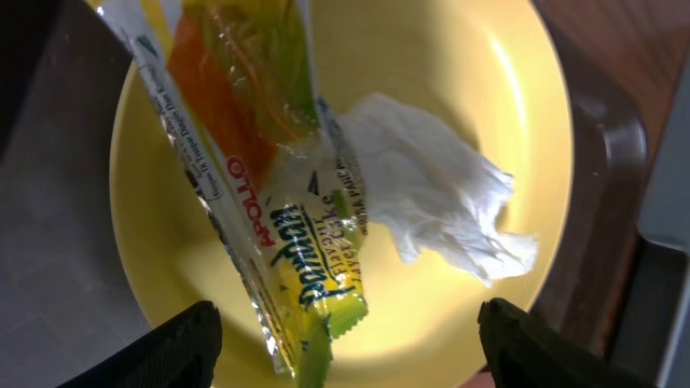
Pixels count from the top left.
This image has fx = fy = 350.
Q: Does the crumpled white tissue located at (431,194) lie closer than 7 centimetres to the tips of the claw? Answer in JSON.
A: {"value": true}
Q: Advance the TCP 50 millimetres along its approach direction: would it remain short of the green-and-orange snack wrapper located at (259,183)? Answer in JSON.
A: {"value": false}
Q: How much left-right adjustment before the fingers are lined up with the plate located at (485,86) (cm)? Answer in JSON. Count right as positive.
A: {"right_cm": 6.1}
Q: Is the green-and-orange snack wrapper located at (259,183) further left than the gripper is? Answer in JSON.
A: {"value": true}
